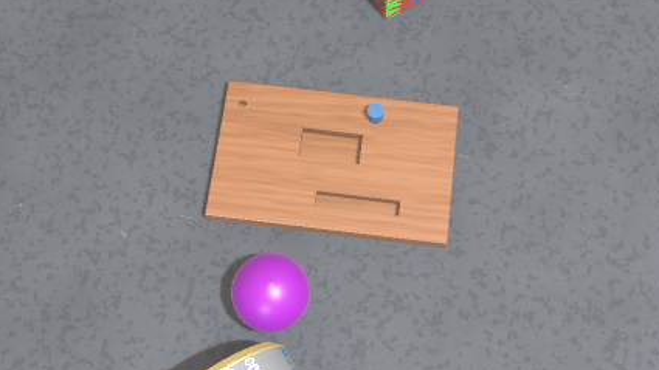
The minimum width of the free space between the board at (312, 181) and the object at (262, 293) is 2 cm.
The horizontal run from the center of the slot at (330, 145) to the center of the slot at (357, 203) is 4 cm.
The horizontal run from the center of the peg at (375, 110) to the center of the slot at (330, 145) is 3 cm.
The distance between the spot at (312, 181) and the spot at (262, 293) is 8 cm.
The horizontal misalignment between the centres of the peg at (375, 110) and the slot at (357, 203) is 5 cm.
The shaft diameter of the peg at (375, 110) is 1 cm.
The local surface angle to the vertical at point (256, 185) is 90°.
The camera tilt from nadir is 19°.
